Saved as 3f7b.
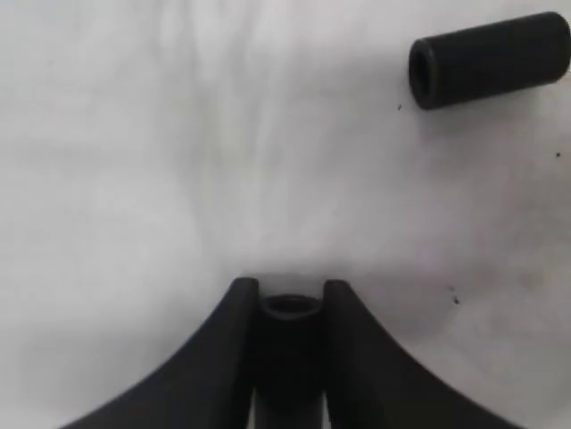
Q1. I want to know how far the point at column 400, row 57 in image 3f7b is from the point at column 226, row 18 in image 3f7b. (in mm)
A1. Approx. 42 mm.

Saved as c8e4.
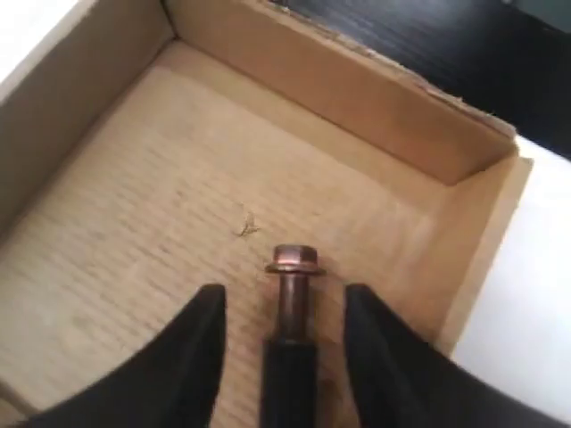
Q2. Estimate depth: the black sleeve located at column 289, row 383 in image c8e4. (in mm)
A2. Approx. 137 mm.

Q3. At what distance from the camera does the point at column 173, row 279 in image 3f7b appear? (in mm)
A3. Approx. 112 mm.

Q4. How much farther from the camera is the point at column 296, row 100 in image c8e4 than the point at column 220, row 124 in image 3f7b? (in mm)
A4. 79 mm.

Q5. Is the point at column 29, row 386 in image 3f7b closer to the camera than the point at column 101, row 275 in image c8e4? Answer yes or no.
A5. Yes.

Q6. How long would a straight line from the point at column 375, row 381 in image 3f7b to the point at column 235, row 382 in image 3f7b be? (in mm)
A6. Approx. 24 mm.

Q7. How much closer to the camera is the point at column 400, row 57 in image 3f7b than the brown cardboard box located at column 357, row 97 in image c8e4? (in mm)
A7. 54 mm.

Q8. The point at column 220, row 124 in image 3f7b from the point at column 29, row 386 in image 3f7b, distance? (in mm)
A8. Approx. 84 mm.

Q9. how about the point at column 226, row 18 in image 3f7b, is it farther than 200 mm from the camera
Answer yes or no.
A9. No.

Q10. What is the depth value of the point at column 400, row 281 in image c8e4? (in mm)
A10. Approx. 162 mm.

